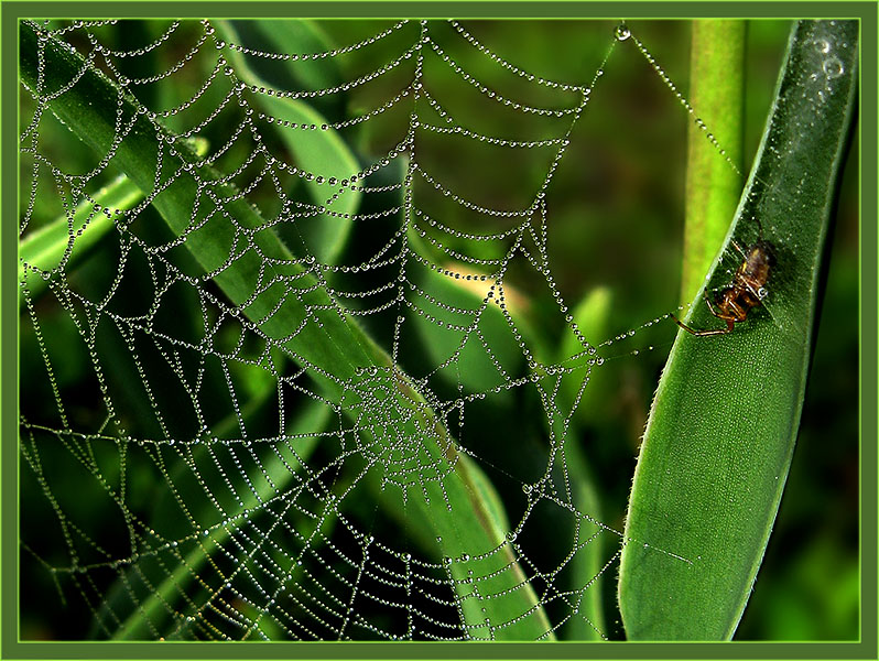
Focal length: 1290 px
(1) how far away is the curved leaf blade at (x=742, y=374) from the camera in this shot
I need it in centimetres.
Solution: 12 centimetres
